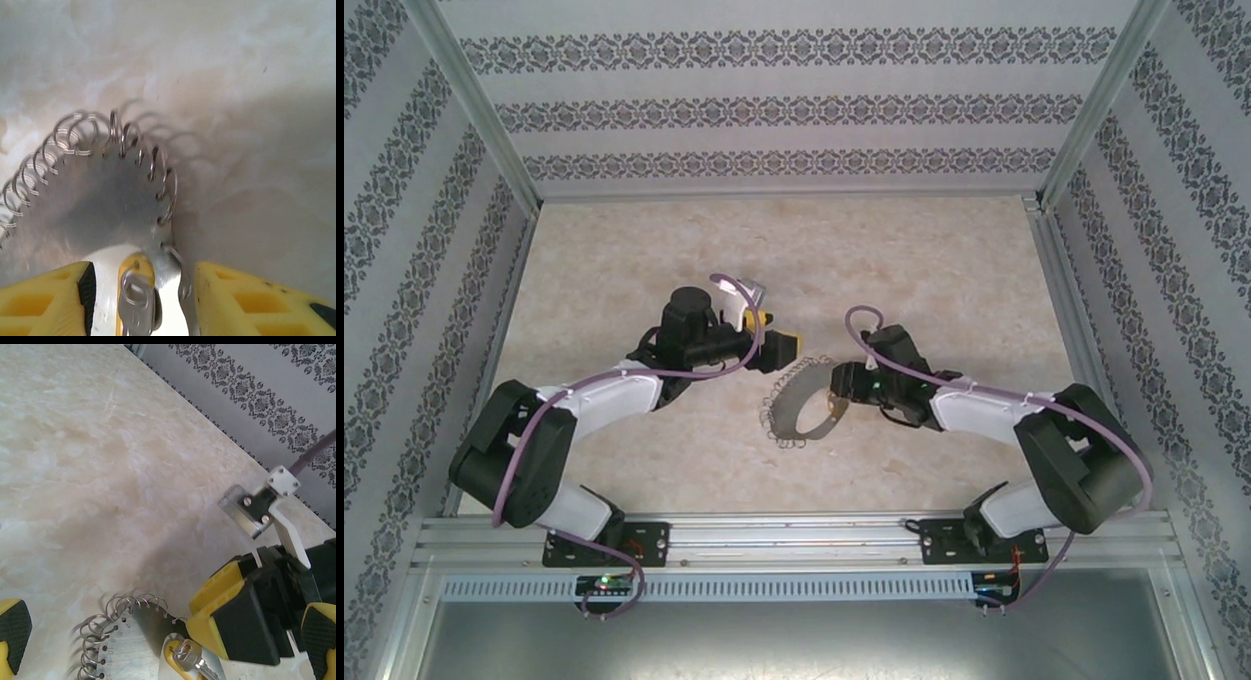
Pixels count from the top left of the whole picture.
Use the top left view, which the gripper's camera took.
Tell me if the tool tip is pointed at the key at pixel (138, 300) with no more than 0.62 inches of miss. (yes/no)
no
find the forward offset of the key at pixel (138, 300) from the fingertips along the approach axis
0.6 inches along the approach axis.
